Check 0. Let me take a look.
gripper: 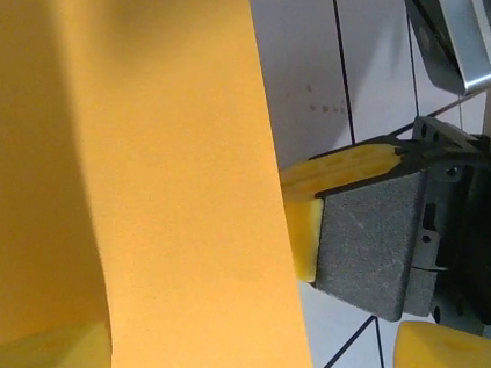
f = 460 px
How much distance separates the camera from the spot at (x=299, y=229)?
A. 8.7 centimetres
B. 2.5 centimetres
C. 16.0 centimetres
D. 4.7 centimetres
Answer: C
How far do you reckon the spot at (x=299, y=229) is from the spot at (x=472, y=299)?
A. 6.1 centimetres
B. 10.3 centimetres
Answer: A
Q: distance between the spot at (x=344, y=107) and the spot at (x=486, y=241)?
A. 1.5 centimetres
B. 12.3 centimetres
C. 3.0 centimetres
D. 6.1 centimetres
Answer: B
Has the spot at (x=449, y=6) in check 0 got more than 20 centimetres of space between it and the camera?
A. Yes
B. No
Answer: B
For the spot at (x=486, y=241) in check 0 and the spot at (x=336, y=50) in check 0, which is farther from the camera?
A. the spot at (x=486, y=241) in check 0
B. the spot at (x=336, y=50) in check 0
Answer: B
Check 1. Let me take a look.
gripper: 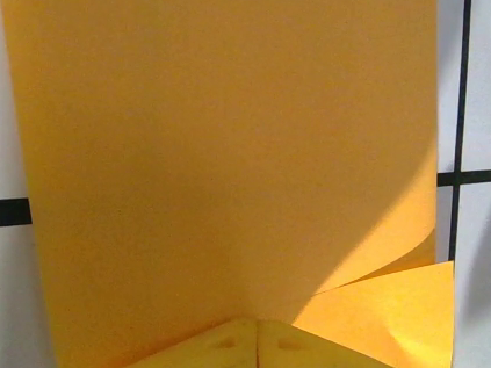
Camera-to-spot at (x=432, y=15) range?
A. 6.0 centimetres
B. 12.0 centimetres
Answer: B
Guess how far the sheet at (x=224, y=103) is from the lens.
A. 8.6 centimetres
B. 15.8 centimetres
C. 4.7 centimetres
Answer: A
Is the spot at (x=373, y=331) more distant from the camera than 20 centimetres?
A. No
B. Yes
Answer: A
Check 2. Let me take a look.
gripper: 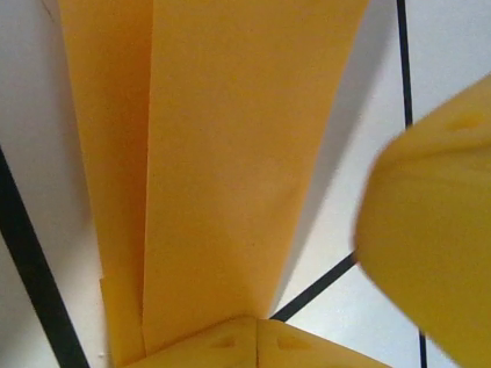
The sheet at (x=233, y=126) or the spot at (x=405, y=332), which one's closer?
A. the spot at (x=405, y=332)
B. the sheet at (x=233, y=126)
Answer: B
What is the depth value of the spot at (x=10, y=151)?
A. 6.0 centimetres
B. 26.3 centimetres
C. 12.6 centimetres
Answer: A
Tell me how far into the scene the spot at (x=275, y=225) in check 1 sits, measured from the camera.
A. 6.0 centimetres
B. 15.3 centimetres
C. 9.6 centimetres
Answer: C
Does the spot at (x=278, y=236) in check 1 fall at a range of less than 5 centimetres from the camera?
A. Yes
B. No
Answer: B
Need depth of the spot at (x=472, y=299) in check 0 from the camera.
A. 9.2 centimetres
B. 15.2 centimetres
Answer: B
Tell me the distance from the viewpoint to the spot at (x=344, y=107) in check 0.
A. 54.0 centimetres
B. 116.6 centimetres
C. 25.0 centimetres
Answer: C
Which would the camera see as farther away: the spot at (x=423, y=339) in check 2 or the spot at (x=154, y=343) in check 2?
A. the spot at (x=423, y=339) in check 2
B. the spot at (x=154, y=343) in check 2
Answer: A
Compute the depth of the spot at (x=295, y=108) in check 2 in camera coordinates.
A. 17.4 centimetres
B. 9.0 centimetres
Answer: B
